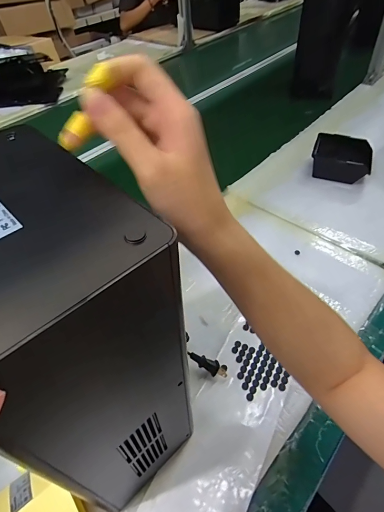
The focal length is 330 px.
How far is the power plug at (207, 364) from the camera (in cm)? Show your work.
Endpoints: (188, 351), (226, 376)
True span: about 6.5 cm
Span in the image = sqrt((226 - 188)^2 + (376 - 351)^2) = 45 px
Distance from the camera = focal length * true span / span in the image = 330 * 6.5 / 45 = 47.7 cm
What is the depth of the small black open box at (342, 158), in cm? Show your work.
Endpoints: (311, 156), (372, 156)
True span: about 14.5 cm
Span in the image = 372 - 311 = 61 px
Distance from the camera = focal length * true span / span in the image = 330 * 14.5 / 61 = 78.4 cm
